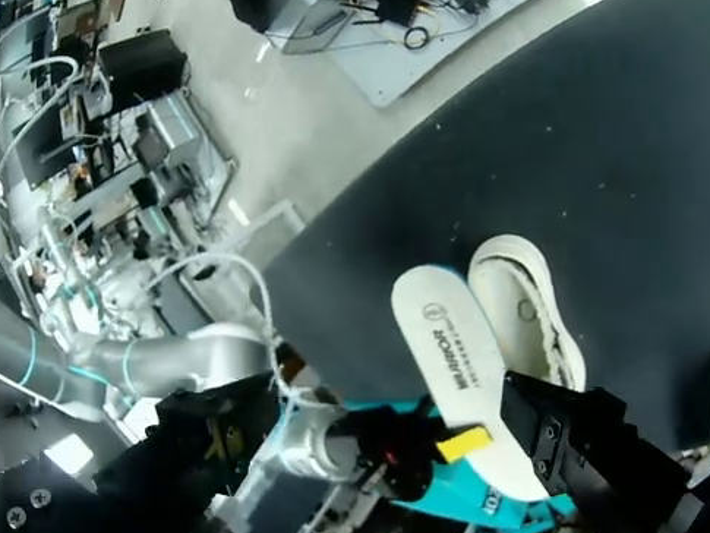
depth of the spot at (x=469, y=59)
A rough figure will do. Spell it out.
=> Seventy-four centimetres.
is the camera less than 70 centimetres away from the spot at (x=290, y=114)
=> No.
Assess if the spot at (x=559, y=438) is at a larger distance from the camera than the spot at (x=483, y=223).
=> No.
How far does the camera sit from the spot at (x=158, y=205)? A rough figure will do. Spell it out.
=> One hundred ninety-six centimetres.
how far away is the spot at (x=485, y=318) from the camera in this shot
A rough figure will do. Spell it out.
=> Seventeen centimetres.
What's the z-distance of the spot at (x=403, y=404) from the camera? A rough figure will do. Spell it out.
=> Fifty-seven centimetres.
